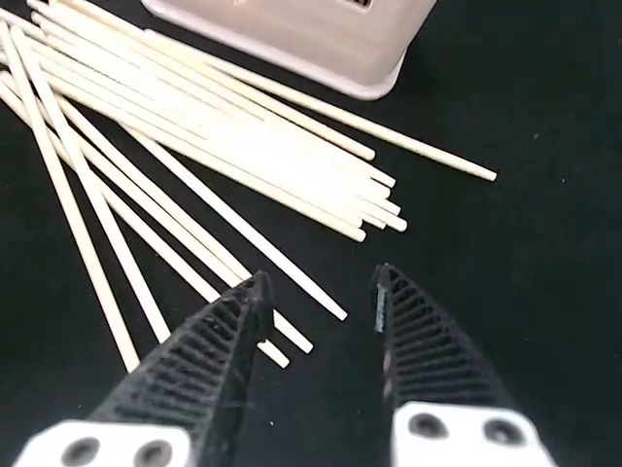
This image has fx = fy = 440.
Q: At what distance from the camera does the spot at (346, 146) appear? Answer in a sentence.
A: The spot at (346, 146) sits about 21.9 cm away.
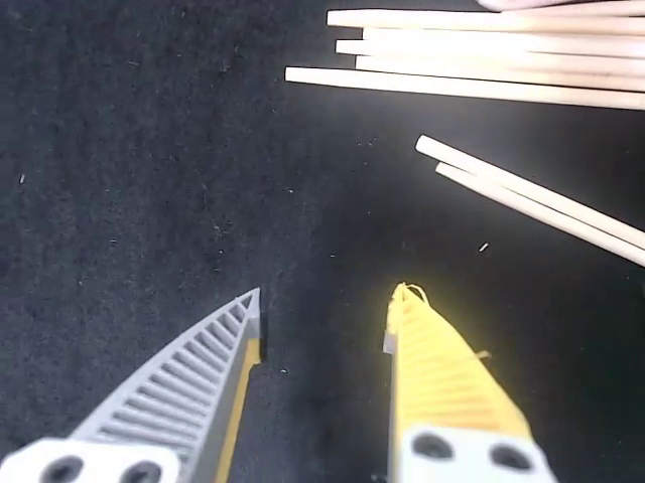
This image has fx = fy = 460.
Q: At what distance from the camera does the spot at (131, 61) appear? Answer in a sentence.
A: The spot at (131, 61) sits about 16.7 cm away.
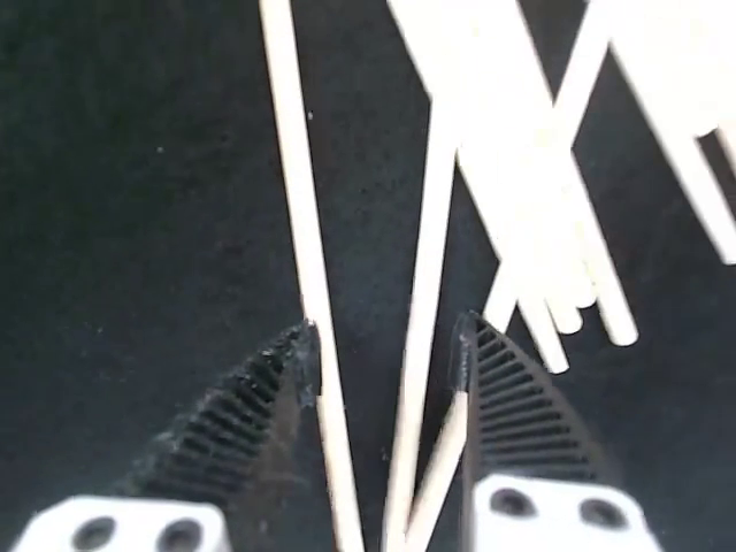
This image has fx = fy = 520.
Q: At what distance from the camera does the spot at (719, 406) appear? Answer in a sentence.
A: The spot at (719, 406) sits about 14.0 cm away.
